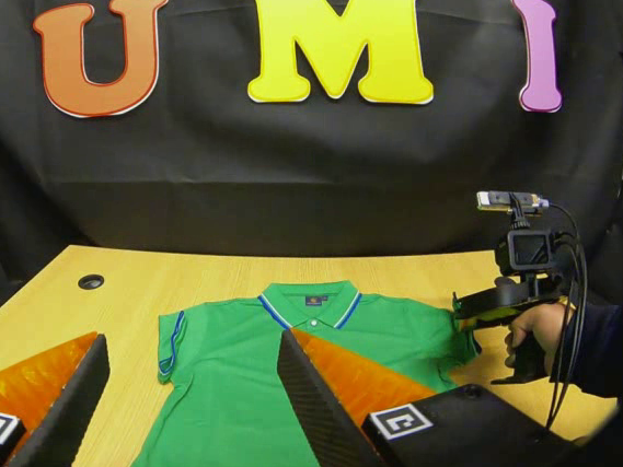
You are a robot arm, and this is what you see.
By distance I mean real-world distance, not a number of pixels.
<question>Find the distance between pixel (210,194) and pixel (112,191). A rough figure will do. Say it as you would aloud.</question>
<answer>Twenty-one centimetres</answer>
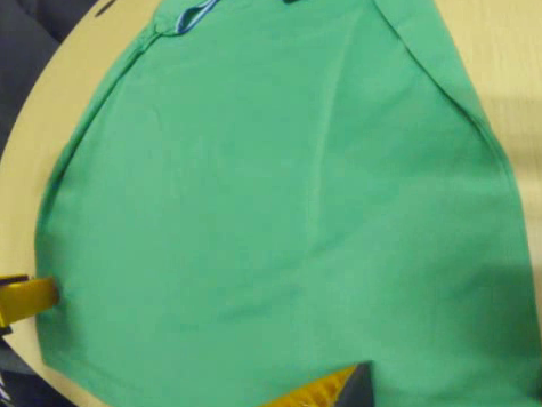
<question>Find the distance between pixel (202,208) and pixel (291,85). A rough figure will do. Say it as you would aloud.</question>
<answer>Nine centimetres</answer>
